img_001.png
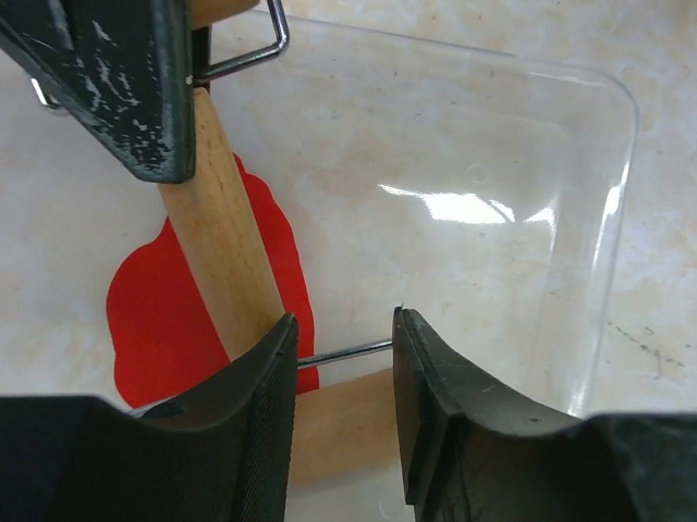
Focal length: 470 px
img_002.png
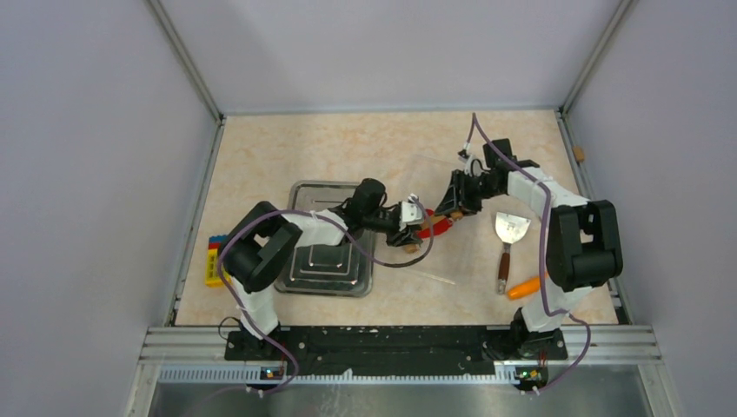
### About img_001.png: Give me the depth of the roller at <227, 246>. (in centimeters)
approximately 13.5 cm

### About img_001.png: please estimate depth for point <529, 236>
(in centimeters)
approximately 20.8 cm

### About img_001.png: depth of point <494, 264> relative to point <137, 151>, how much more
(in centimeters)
approximately 9.0 cm

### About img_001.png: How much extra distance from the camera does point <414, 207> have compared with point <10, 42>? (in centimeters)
approximately 11.5 cm

